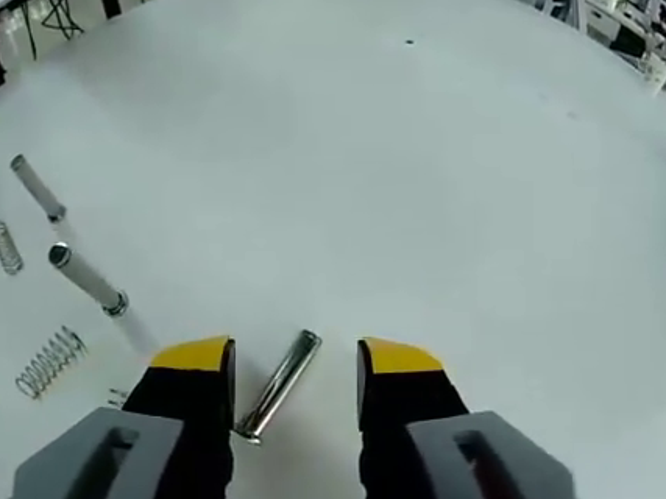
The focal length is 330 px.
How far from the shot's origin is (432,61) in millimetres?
312

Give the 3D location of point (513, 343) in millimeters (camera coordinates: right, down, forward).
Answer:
(102, 56, 161)

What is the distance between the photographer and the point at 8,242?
0.158 meters

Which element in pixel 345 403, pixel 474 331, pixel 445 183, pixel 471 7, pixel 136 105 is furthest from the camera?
pixel 471 7

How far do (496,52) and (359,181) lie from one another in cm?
33.9

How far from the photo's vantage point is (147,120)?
9.13 inches

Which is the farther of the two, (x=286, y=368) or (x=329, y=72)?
(x=329, y=72)

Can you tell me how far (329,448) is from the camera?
131mm

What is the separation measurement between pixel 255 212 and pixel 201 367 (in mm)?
121

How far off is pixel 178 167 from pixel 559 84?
470 millimetres

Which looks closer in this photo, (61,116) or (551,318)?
(551,318)

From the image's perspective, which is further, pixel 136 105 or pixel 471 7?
pixel 471 7

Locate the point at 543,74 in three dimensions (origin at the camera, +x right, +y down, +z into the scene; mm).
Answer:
(304, -222, 341)

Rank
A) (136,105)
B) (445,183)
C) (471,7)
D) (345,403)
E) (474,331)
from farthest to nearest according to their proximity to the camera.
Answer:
(471,7) → (136,105) → (445,183) → (474,331) → (345,403)

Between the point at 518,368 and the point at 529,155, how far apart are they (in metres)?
0.182

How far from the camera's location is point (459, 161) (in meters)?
0.229

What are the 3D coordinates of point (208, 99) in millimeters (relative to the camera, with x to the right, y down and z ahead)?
(-107, -129, 249)

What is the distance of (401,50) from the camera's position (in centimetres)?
32.0

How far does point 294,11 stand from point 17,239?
43.4 cm

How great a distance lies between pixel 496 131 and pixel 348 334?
8.61 inches

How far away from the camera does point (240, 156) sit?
216mm

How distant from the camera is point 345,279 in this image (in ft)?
0.576

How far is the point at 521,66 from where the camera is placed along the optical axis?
1.122 ft
